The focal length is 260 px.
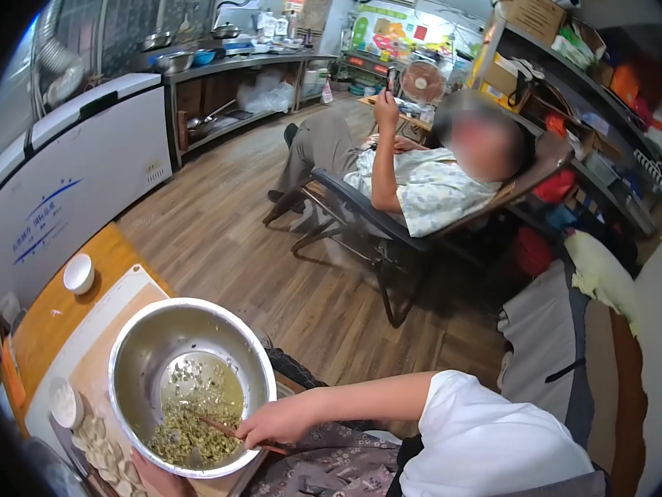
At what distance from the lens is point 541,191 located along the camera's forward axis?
119.0 centimetres

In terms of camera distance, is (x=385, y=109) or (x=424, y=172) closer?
(x=385, y=109)

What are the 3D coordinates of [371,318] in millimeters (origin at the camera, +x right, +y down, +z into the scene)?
(200, 356, 1245)

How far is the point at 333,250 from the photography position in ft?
4.99

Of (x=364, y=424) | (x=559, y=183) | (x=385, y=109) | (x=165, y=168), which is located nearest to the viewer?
(x=364, y=424)

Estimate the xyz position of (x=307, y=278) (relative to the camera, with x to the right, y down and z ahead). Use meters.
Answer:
(-0.126, 0.161, 1.361)

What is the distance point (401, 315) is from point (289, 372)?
87.4cm

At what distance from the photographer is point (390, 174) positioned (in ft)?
2.69

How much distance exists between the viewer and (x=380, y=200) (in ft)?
2.77

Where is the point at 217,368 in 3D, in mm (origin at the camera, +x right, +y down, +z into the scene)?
(-252, 257, 470)

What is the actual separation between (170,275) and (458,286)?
64.91 inches

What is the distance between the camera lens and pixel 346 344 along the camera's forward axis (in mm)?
1129

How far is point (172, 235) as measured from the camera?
4.385 feet

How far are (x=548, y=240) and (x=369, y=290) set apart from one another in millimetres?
1167

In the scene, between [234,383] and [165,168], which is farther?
[165,168]

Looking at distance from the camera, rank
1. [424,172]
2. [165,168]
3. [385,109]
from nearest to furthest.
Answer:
[385,109] < [424,172] < [165,168]

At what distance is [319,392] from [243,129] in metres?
2.68

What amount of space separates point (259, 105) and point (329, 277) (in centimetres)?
203.3

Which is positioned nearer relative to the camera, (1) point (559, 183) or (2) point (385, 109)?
(2) point (385, 109)

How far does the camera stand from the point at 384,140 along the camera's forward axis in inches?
30.20

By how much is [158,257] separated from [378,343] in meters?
1.27

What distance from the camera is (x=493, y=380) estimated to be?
1061 millimetres

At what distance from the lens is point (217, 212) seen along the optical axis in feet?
4.99
